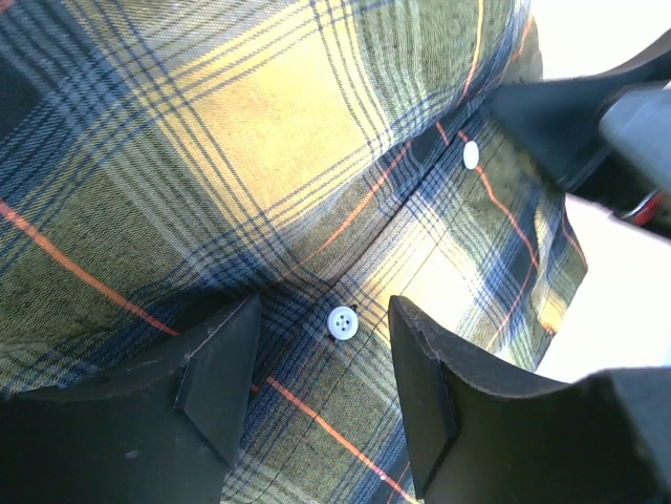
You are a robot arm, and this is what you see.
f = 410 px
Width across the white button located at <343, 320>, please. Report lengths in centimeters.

Roughly 1.3cm.

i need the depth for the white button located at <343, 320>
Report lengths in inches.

6.7in, roughly.

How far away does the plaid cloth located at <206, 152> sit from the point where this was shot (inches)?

4.6in.

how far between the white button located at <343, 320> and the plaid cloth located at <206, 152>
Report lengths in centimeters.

It's about 8.6cm.

